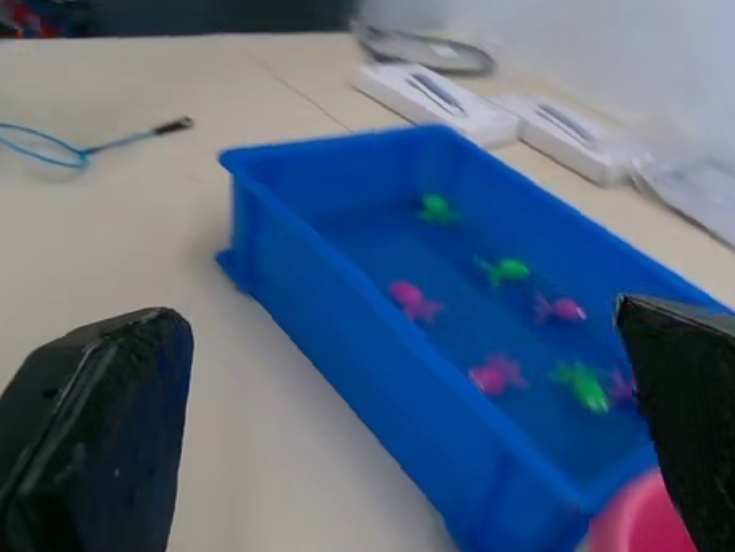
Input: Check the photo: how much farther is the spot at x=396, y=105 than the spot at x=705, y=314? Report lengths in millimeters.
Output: 647 mm
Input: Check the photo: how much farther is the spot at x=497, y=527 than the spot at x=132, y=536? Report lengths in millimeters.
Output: 188 mm
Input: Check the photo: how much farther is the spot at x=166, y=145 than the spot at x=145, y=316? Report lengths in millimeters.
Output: 459 mm
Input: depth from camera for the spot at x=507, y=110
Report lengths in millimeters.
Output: 743 mm
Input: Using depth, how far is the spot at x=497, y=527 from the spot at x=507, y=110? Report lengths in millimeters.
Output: 581 mm
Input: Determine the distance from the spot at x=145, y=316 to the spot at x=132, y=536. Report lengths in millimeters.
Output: 30 mm
